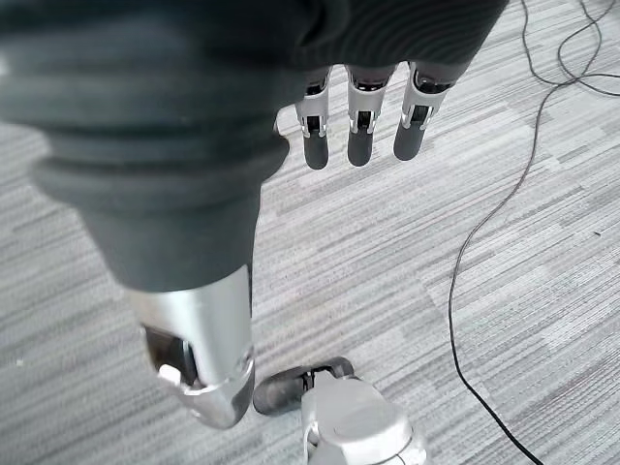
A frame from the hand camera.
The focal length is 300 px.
1. Work out how far the point at (53, 440) is from the camera's viewpoint.
[A] 0.307m
[B] 0.486m
[B]
2. Where along the depth axis is the point at (615, 350), counting from the camera?
[A] 0.345m
[B] 0.866m
[C] 0.217m
[D] 0.546m
[D]
3. Q: distance between the point at (328, 232) and the point at (145, 443)?
[A] 0.478m
[B] 2.051m
[C] 0.776m
[D] 1.262m
[A]
4. Between the point at (545, 148) and the point at (598, 317), which is further from where the shot was taken?
[A] the point at (598, 317)
[B] the point at (545, 148)
[B]
5. Which one is less deep in the scene, the point at (560, 189) or the point at (145, 443)?
[A] the point at (145, 443)
[B] the point at (560, 189)
[A]
6. Is the point at (328, 232) out past 0.3m from the camera?
[A] No
[B] Yes
[B]
7. What's the distance between the point at (598, 317) and the point at (545, 148)?
[A] 1.764m
[B] 0.819m
[C] 0.381m
[C]
